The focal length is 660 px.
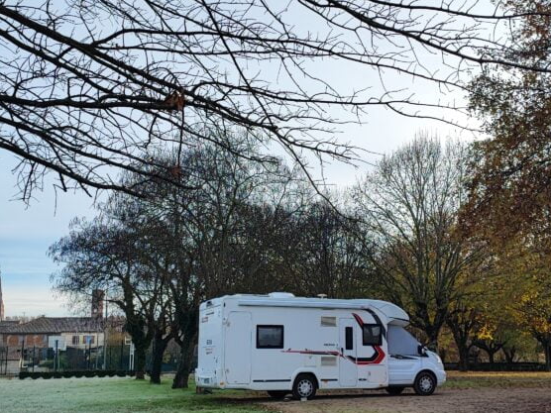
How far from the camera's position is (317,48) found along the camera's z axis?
3.40 m

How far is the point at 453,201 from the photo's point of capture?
29.3 meters

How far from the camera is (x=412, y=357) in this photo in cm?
1939

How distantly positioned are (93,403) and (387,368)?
803 centimetres

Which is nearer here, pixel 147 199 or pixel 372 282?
pixel 147 199

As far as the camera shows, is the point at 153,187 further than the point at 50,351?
No

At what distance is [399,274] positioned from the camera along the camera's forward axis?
1253 inches

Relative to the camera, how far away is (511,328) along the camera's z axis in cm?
4537

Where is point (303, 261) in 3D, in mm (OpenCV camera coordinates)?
(1053, 2058, 24394)

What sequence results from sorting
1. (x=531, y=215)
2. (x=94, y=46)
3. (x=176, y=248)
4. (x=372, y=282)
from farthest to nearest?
(x=372, y=282) → (x=176, y=248) → (x=531, y=215) → (x=94, y=46)

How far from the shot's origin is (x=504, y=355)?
59.4 metres

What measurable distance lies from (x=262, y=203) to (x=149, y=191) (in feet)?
60.2

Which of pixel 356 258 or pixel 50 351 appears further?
pixel 50 351

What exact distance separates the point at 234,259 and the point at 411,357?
282 inches

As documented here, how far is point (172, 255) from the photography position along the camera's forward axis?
24771mm

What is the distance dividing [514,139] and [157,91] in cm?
1027

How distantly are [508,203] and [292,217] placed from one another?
8211mm

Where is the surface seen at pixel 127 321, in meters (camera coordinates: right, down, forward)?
(-7.03, 5.49, 31.89)

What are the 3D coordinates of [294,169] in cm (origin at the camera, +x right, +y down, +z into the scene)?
(12, -22, 409)

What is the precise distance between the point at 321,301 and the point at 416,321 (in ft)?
50.0

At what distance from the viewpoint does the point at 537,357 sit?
6784cm

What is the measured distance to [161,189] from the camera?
4.40 m

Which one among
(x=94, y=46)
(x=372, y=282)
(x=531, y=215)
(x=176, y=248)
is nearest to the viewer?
(x=94, y=46)
